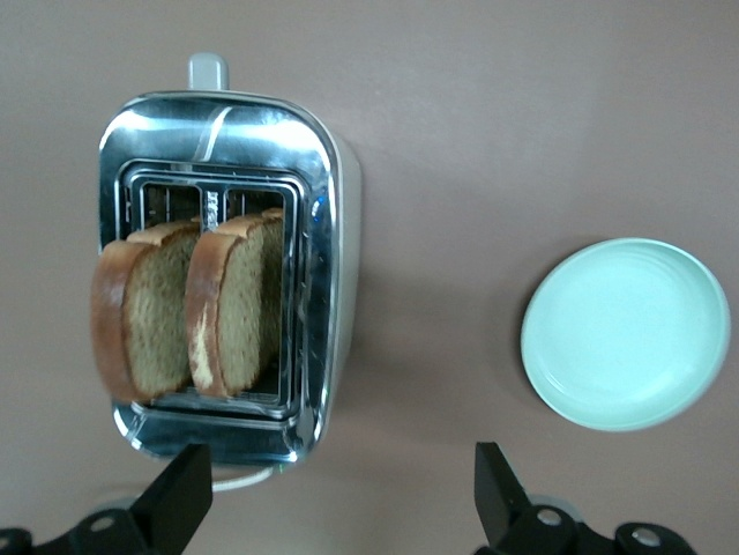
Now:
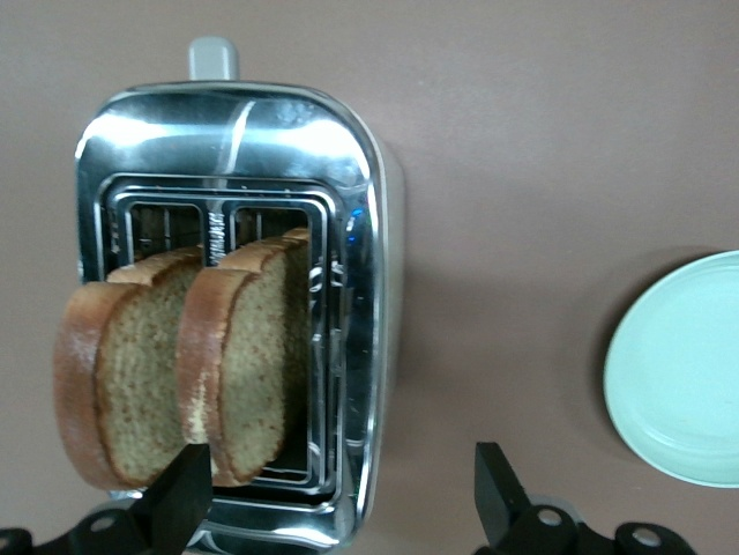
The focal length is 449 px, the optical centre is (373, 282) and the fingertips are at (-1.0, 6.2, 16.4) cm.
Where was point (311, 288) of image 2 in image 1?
[283, 253]
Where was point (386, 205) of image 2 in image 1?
[342, 191]
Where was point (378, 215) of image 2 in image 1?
[335, 199]
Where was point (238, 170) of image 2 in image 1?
[230, 160]
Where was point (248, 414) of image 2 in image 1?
[235, 343]
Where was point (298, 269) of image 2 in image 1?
[273, 239]
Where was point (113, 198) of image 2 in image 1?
[129, 178]
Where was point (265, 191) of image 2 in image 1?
[250, 177]
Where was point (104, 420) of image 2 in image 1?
[127, 343]
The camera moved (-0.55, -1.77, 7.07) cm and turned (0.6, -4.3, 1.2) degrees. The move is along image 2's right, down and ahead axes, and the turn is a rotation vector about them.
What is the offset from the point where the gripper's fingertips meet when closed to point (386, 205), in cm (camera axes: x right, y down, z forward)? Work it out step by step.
Same point in image 1: (342, 191)
Lens distortion: small
Without the rotation = (342, 191) rotated by (-0.6, 4.3, -1.2) degrees = (374, 196)
Disparity in x = 374 − 386 = -12 px
Pixels from centre = 374 − 373 = 1 px
Depth = (focal length × move right − pixels from centre × move ahead) / disparity = (449 × (-0.55) − 1 × 7.07) / (-12) = (-246.95 − 7.07) / (-12) = -254.02 / (-12) = 21.2 cm
Right of the camera = (x − centre x) × depth / focal length = (386 − 373) × 21.2 / 449 = 0.6 cm
Down from the camera = (y − centre y) × depth / focal length = (205 − 282) × 21.2 / 449 = -3.6 cm
From the fingertips = (right, down, depth) − fingertips = (0.6, -3.6, 21.2) − (-1.0, 6.2, 16.4) = (1.6, -9.8, 4.8) cm
Is that point where the fingertips would close? no
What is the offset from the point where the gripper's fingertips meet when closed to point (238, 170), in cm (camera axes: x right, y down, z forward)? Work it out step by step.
Same point in image 1: (230, 160)
Lens distortion: small
Without the rotation = (230, 160) rotated by (-0.6, 4.3, -1.2) degrees = (264, 170)
Disparity in x = 264 − 238 = 26 px
Pixels from centre = 264 − 373 = -109 px
Depth = (focal length × move right − pixels from centre × move ahead) / disparity = (449 × (-0.55) − (-109) × 7.07) / 26 = (-246.95 − (-770.63)) / 26 = 523.68 / 26 = 20.1 cm
Right of the camera = (x − centre x) × depth / focal length = (238 − 373) × 20.1 / 449 = -6.0 cm
Down from the camera = (y − centre y) × depth / focal length = (170 − 282) × 20.1 / 449 = -5.0 cm
From the fingertips = (right, down, depth) − fingertips = (-6.0, -5.0, 20.1) − (-1.0, 6.2, 16.4) = (-5.0, -11.2, 3.7) cm
Is that point where the fingertips would close? no
